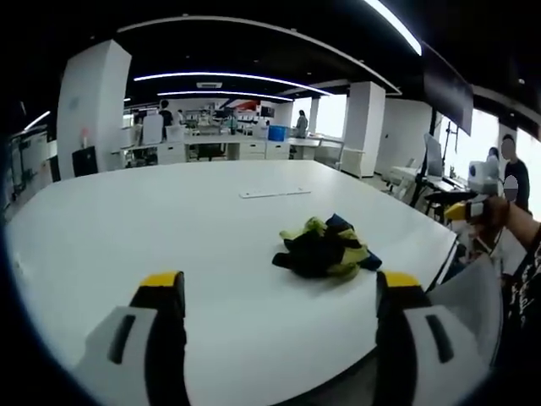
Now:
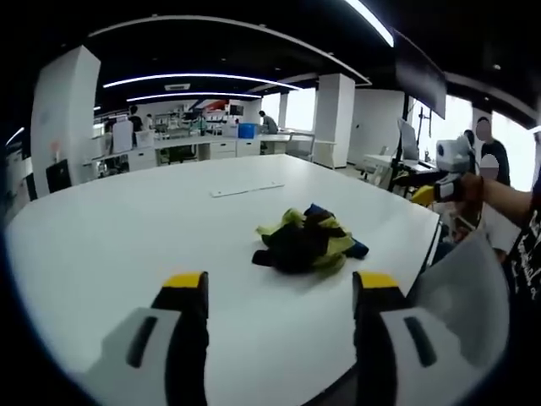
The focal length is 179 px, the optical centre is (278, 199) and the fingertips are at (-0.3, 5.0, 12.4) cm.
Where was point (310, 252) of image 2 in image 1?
[327, 259]
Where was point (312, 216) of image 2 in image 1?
[332, 226]
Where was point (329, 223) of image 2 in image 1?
[347, 235]
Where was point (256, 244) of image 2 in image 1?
[278, 247]
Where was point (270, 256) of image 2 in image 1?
[290, 260]
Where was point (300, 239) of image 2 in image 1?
[319, 247]
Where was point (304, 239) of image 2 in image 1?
[323, 247]
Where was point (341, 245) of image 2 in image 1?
[356, 256]
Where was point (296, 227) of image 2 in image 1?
[317, 234]
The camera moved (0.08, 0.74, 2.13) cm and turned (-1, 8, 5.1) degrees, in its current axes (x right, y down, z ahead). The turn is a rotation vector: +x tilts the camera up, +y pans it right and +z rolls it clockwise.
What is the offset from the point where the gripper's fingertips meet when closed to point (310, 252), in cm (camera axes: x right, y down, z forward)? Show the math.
Match in image 1: (327, 259)
Lens distortion: small
Corrected for the turn = (327, 259) rotated by (1, -8, -5.1) degrees = (306, 251)
Shift in x = 306 - 310 = -4 px, too small to triangulate
Depth by eye ≈ 28.7 cm
Right of the camera ≈ 5.4 cm
Down from the camera ≈ 8.9 cm
From the fingertips = (right, down, depth) - fingertips = (5.4, 8.9, 28.7) - (-0.3, 5.0, 12.4) = (5.7, 3.9, 16.3) cm
Would closing now pinch that exact spot? no
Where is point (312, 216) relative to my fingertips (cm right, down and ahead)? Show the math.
Match in image 1: (332, 226)
Lens distortion: small
Corrected for the turn = (332, 226) rotated by (1, -8, -5.1) degrees = (308, 218)
Shift in x = 308 - 312 = -4 px, too small to triangulate
Depth by eye ≈ 30.9 cm
Right of the camera = (x - centre x) * depth / focal length = (312 - 278) * 30.9 / 179 = 5.9 cm
Down from the camera = (y - centre y) * depth / focal length = (216 - 199) * 30.9 / 179 = 2.9 cm
From the fingertips = (right, down, depth) - fingertips = (5.9, 2.9, 30.9) - (-0.3, 5.0, 12.4) = (6.2, -2.1, 18.5) cm
Would closing now pinch that exact spot? no
